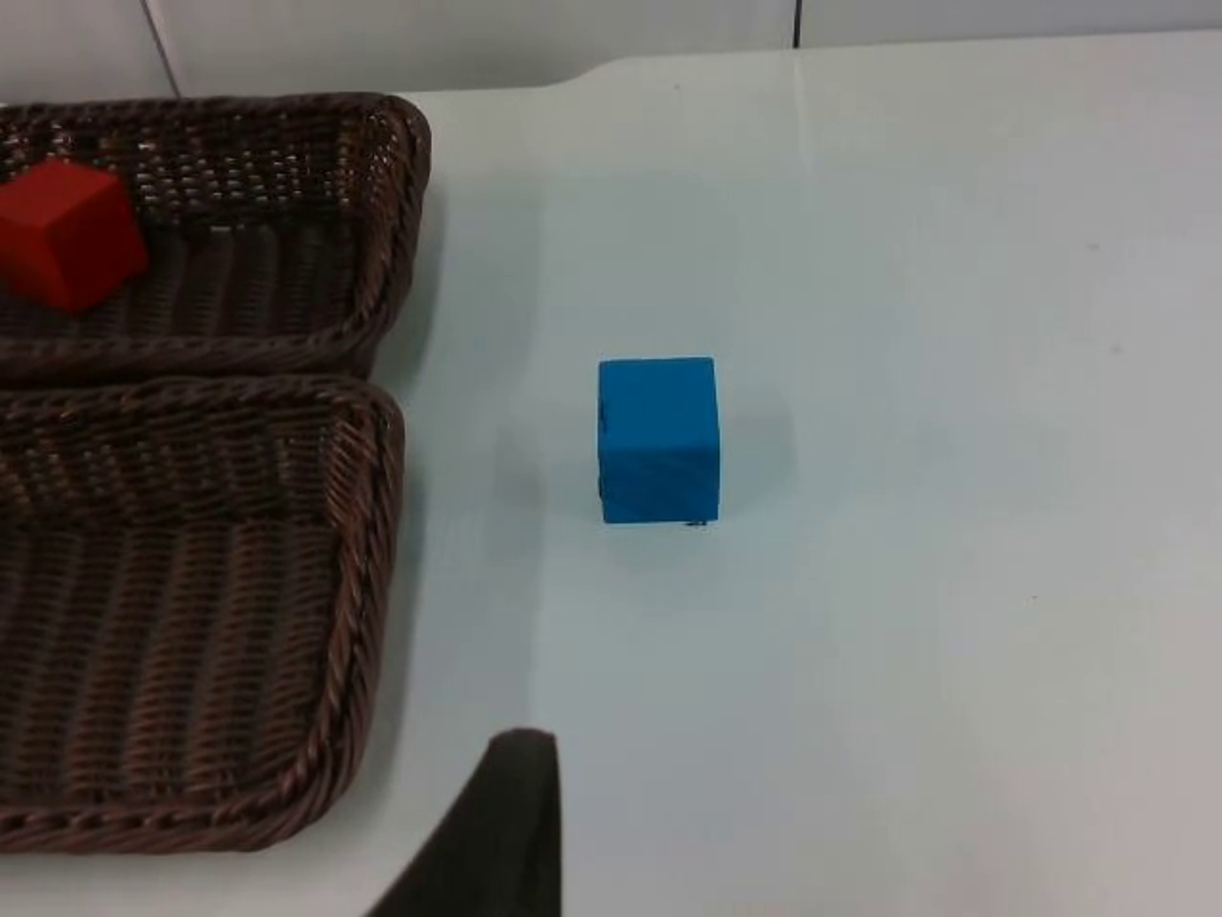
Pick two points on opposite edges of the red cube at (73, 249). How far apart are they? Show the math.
Actual size ≈ 7.0 cm
Endpoints: (73, 165), (73, 312)
Size in pixels = 312 - 165 = 147 px
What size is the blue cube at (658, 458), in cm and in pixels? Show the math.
Actual size ≈ 6.6 cm
Endpoints: (658, 360), (658, 520)
Size in pixels = 520 - 360 = 160 px
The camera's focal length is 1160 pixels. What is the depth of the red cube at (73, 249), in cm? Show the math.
Depth = focal length × actual size / size in pixels = 1160 × 7.0 / 147 = 55.2 cm
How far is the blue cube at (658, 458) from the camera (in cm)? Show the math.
Depth = focal length × actual size / size in pixels = 1160 × 6.6 / 160 = 47.9 cm
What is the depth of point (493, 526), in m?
0.490
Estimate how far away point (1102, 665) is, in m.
0.430
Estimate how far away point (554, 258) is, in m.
0.603
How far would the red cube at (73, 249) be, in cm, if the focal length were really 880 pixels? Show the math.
Depth = focal length × actual size / size in pixels = 880 × 7.0 / 147 = 41.9 cm
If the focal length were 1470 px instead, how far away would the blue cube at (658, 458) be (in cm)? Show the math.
Depth = focal length × actual size / size in pixels = 1470 × 6.6 / 160 = 60.6 cm
